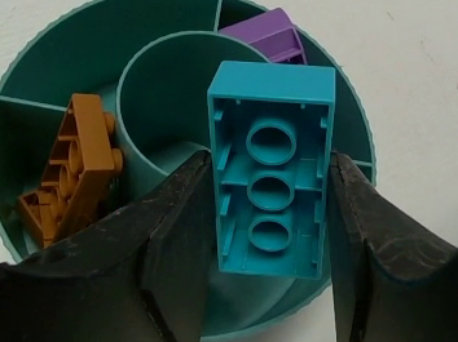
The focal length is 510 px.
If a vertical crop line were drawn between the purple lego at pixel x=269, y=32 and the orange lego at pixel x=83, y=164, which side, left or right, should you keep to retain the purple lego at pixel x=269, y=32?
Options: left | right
right
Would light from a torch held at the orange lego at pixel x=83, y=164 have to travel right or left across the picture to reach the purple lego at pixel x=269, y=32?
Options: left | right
right
